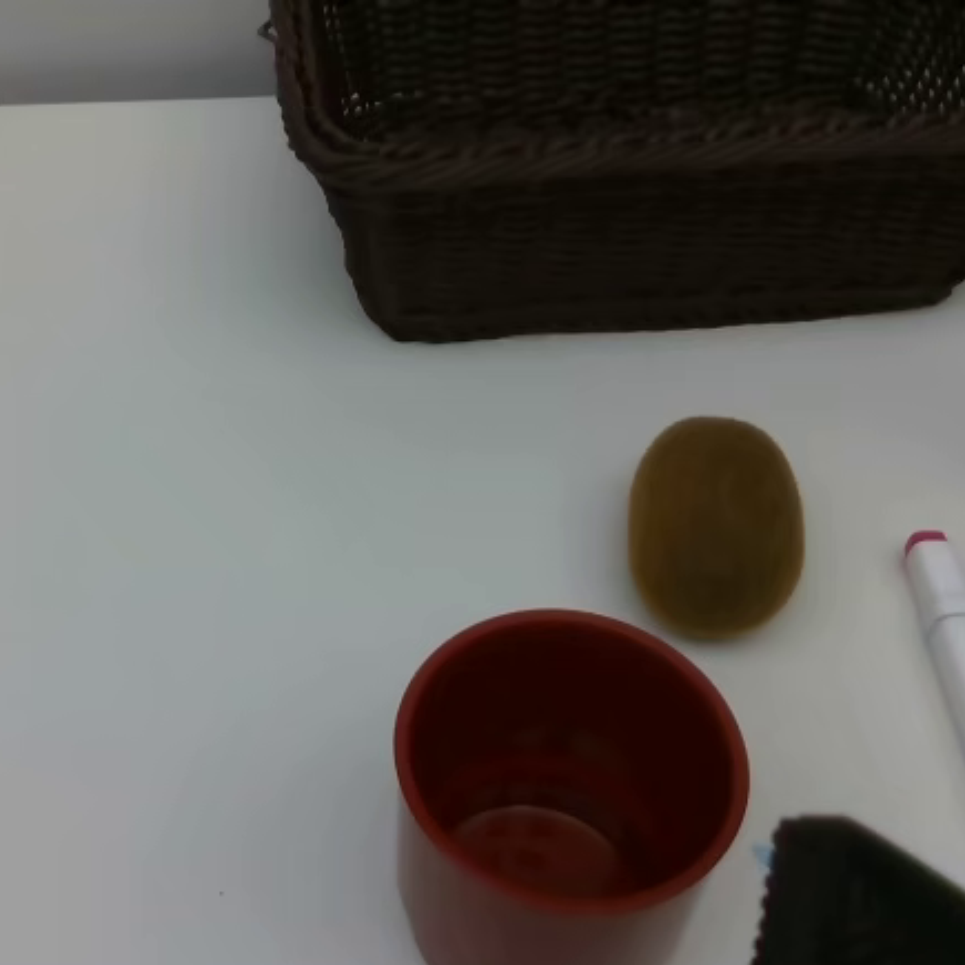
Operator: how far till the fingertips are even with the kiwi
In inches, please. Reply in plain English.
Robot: I'd say 11.9 inches.
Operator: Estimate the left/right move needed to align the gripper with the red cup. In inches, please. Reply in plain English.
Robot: Close to 3.3 inches right.
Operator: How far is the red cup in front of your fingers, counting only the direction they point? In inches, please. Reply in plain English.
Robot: The red cup: 9.2 inches.
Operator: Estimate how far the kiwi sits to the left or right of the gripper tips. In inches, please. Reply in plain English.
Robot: 5.5 inches right to line up with the kiwi.
